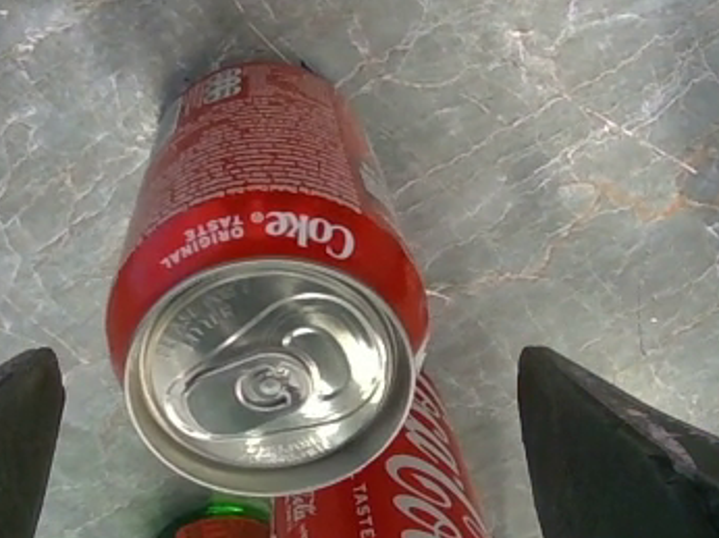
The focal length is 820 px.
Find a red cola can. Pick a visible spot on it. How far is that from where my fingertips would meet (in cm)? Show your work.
Where the fingertips would meet: at (284, 357), depth ≈ 14.9 cm
Red cola can: at (269, 316), depth ≈ 14.4 cm
Ahead = object depth - fingertip depth = 14.4 - 14.9 = -0.5 cm
Right of the fingertips ≈ -0.3 cm
Down from the fingertips ≈ -0.8 cm
Straight-line distance = √(ahead² + right² + down²) = √((-0.5)² + (-0.3)² + (-0.8)²) = 1.0 cm
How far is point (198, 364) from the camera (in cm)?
14.8
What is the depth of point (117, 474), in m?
0.31
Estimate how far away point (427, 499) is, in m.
0.22
